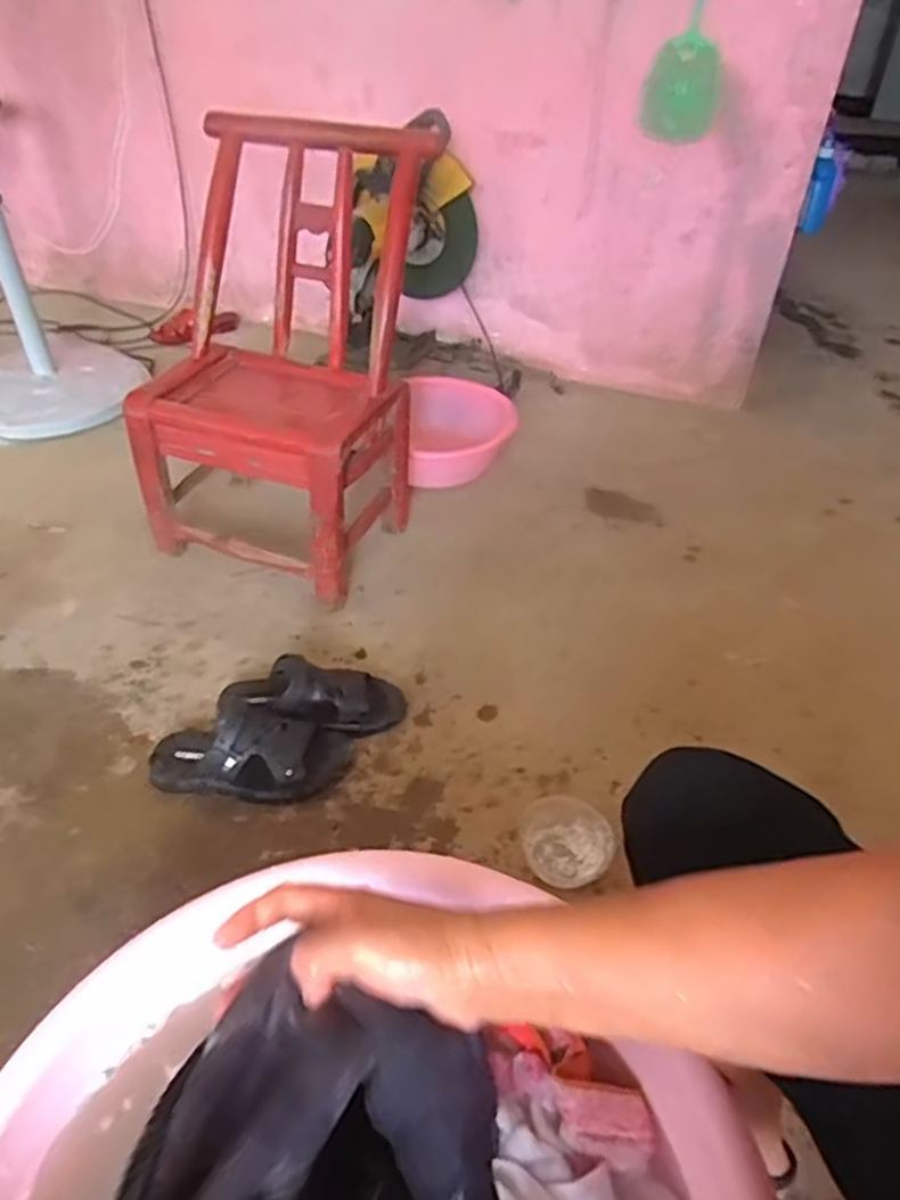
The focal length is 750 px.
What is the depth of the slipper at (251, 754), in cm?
99.1
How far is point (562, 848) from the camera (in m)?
0.905
